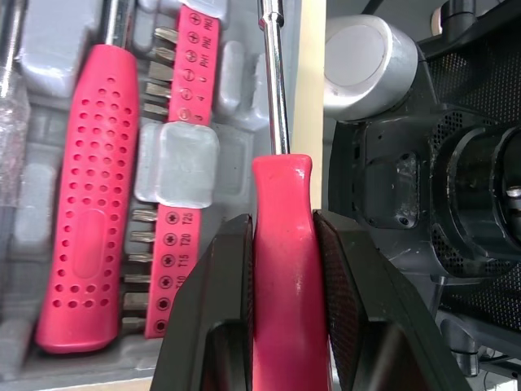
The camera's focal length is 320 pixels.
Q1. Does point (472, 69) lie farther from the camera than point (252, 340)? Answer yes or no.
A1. Yes

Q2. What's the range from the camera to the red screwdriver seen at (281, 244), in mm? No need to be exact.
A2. 84 millimetres

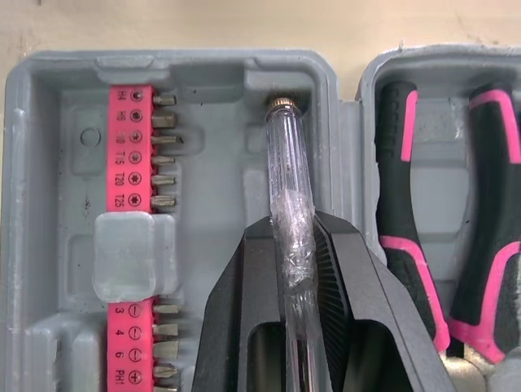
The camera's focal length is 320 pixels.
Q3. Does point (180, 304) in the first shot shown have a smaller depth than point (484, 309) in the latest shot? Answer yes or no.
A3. Yes

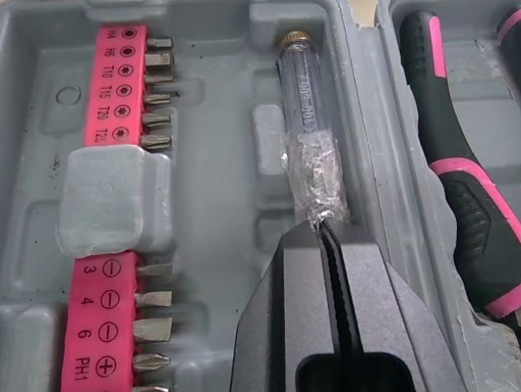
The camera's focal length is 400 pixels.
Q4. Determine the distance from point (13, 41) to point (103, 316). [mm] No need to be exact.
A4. 97 millimetres

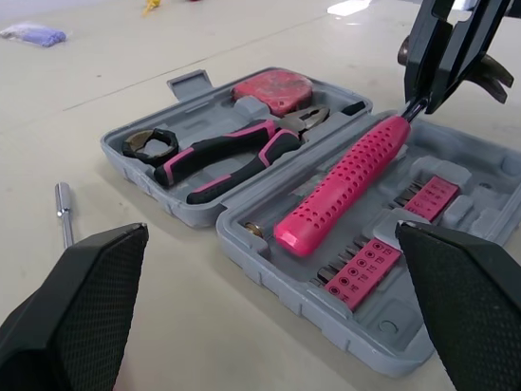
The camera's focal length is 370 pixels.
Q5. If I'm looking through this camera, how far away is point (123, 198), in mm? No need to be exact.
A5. 248 millimetres

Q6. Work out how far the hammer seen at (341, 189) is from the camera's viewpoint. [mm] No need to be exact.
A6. 207 millimetres

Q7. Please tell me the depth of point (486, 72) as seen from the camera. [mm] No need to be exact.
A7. 226 millimetres

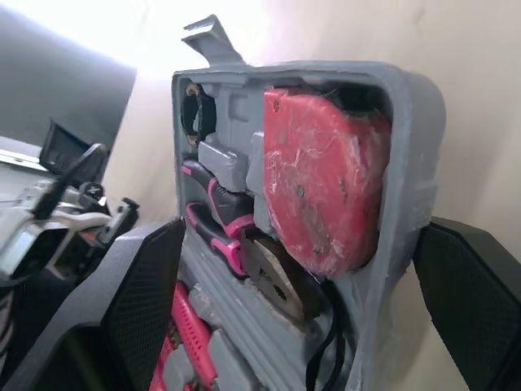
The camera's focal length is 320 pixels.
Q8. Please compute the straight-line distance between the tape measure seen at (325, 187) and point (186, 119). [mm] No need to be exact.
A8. 142 millimetres

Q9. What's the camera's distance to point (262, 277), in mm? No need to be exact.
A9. 146 millimetres

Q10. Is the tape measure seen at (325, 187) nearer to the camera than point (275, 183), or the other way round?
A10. The tape measure seen at (325, 187)

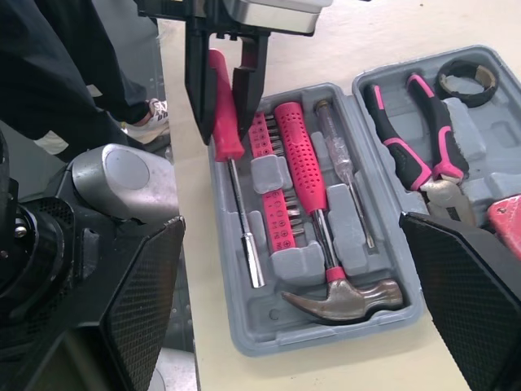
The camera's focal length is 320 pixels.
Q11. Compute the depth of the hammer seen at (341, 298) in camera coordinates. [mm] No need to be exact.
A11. 202 millimetres

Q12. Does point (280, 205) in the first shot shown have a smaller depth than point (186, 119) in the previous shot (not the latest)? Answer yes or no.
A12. Yes

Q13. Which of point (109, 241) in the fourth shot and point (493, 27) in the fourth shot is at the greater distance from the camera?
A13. Point (493, 27) in the fourth shot

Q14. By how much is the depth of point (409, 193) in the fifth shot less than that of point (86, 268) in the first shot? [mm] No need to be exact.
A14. 34 millimetres

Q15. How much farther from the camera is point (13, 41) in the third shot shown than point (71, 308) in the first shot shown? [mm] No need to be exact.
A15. 27 millimetres

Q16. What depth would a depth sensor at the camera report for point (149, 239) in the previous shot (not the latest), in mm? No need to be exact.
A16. 76 millimetres

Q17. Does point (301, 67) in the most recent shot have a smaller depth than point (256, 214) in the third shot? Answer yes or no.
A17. No

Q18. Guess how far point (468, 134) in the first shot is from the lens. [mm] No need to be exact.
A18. 211 millimetres

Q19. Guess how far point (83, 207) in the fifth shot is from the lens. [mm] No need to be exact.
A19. 305 millimetres

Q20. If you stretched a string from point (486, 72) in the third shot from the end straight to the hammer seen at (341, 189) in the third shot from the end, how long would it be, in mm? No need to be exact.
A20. 117 millimetres

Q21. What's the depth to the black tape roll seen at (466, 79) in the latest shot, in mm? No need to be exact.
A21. 274 millimetres

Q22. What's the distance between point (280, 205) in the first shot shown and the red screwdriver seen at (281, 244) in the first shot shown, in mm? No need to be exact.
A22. 11 millimetres

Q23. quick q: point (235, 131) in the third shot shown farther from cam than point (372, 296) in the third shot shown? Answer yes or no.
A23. Yes

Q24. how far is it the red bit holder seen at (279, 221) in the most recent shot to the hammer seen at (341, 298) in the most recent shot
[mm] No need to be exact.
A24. 68 millimetres

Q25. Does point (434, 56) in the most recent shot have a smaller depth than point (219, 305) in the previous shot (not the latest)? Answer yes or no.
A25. No

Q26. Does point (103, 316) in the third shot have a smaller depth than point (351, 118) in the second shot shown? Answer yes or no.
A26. Yes

